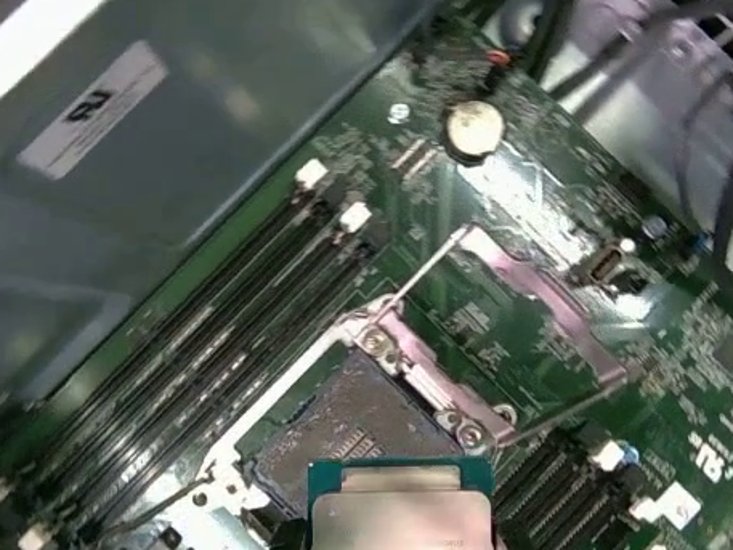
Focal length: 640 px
1. Depth to pixel (161, 250), please. Answer in centimeters.
20
2. Distance from camera: which is greater, pixel (53, 353) or pixel (28, 133)?
pixel (53, 353)
3. Pixel (300, 257) is how far from the camera (centimeters)?
23
4. what is distance between the dark metal-framed socket seen at (344, 436) and pixel (300, 257)
Answer in centimeters.
6
5. Find the depth of the dark metal-framed socket seen at (344, 436). Answer in centimeters.
22
